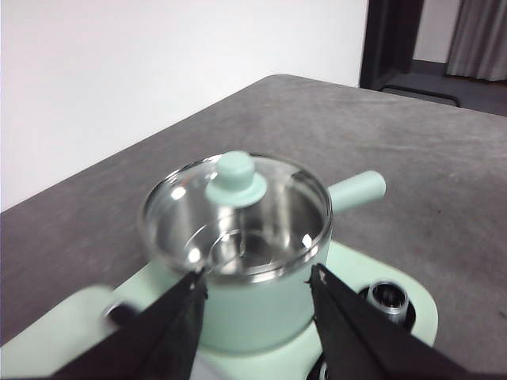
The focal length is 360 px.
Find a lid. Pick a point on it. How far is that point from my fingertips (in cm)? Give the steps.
Where the fingertips would meet: at (259, 263), depth ≈ 13.3 cm
Lid: at (252, 197), depth ≈ 28.5 cm
Forward = object depth − fingertip depth = 28.5 − 13.3 = 15.2 cm
Right of the fingertips ≈ -0.6 cm
Down from the fingertips ≈ -2.1 cm
Total distance = √(forward² + right² + down²) = √(15.2² + (-0.6)² + (-2.1)²) = 15.4 cm
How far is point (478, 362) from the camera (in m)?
0.33
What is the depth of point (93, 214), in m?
0.53
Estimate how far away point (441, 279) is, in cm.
41.0
